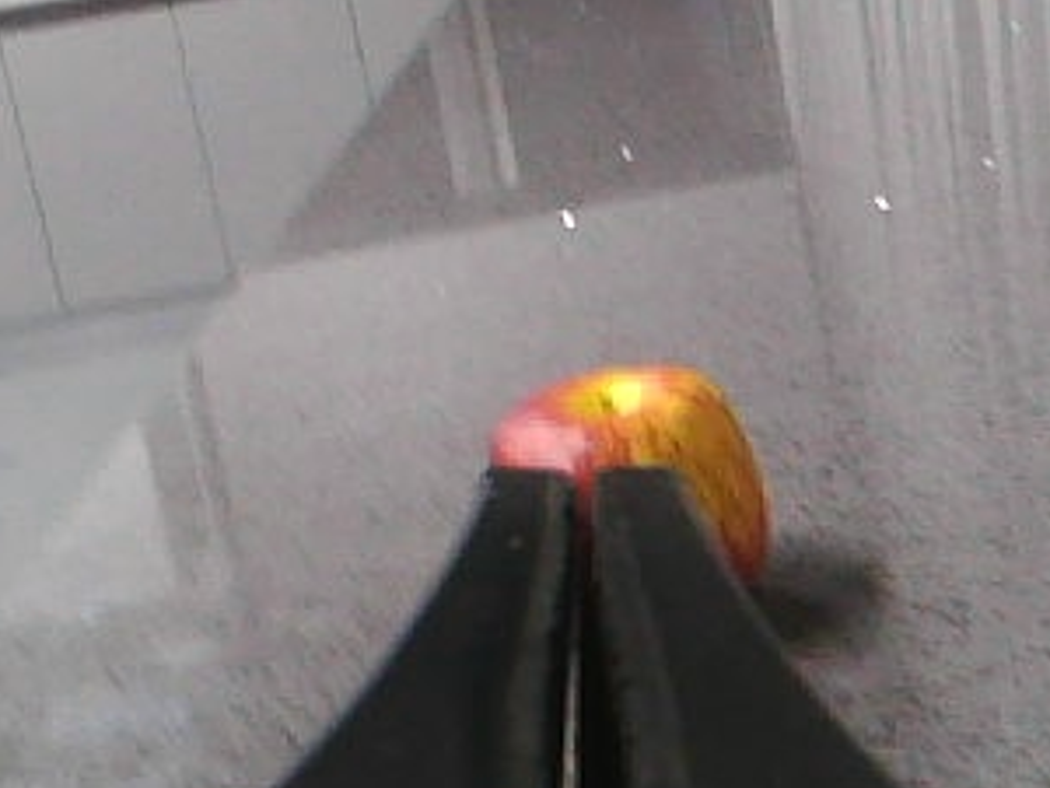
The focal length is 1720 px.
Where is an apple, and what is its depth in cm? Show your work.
Pixel: (659, 411)
Edges: (528, 396), (765, 494)
Apparent size = √((765 − 528)² + (494 − 396)²) = 256 px
Physical size ≈ 6.9 cm
Depth = focal length × physical size ÷ apparent size = 1720 × 6.9 ÷ 256 = 46.4 cm
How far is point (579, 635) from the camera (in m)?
0.105
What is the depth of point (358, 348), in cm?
77.3
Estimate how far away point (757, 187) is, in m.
0.934
